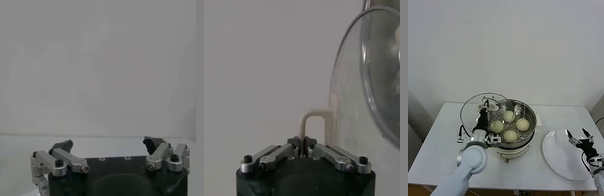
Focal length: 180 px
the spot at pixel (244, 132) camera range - 20.2 in
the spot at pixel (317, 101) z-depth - 19.9 in
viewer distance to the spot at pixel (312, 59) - 19.5 in
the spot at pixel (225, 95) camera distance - 19.9 in
